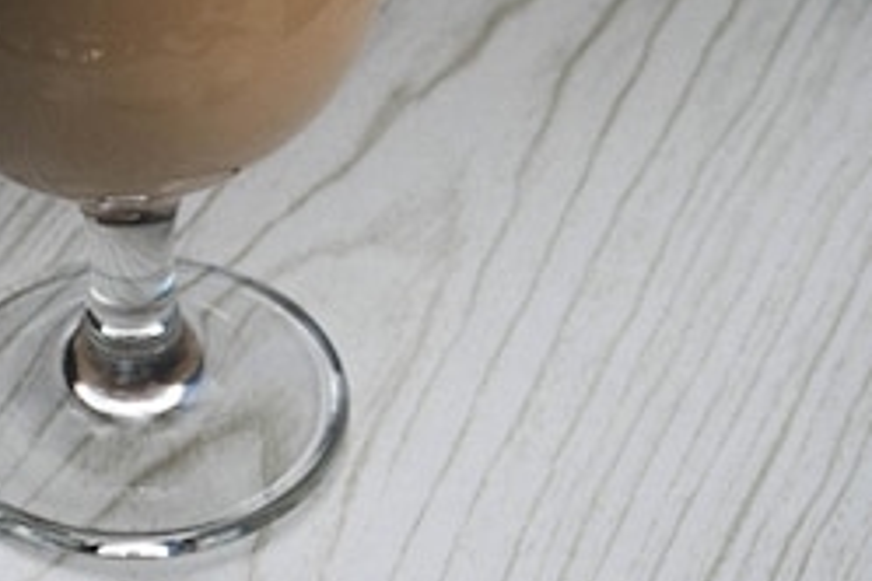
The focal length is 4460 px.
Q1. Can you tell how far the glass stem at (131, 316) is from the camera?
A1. roughly 0.700m

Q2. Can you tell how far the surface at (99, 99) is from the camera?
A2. roughly 0.632m

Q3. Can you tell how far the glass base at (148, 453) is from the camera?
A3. roughly 0.696m

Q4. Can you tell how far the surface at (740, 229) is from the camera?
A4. roughly 0.724m

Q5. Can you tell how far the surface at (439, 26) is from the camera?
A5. roughly 0.772m

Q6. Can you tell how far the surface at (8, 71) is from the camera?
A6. roughly 0.634m

